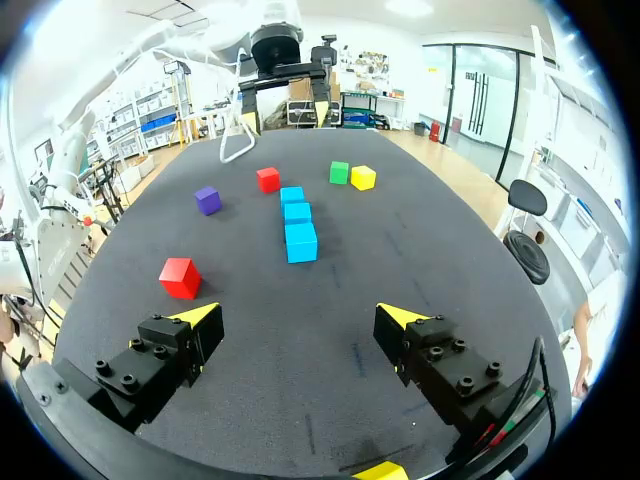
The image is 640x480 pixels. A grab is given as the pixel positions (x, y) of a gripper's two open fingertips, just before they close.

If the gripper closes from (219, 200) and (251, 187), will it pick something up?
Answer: No

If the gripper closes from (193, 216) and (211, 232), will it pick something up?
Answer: No

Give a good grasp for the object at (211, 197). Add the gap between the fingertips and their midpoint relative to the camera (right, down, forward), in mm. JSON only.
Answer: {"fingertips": [[191, 211], [224, 197]], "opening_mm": 59, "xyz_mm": [-152, -44, 302]}

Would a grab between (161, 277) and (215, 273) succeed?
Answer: Yes

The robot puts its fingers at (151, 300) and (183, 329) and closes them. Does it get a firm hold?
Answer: No

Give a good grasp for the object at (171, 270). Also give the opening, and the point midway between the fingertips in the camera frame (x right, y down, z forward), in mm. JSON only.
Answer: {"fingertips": [[171, 304], [203, 267]], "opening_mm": 56, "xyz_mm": [-121, 54, 188]}

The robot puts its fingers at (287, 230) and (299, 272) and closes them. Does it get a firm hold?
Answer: Yes

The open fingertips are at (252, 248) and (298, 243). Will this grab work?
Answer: No

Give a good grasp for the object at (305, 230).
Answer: [[277, 251], [324, 245]]

